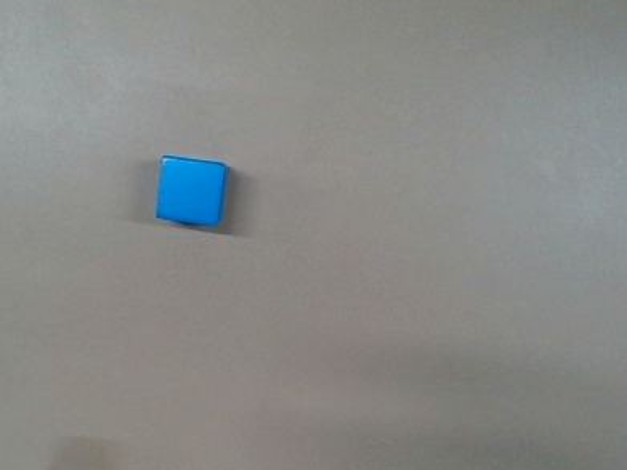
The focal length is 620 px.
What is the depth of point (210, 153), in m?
0.53
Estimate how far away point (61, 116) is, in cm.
52.6
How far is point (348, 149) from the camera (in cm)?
52.3
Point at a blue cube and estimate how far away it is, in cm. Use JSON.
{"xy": [193, 190], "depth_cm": 48.9}
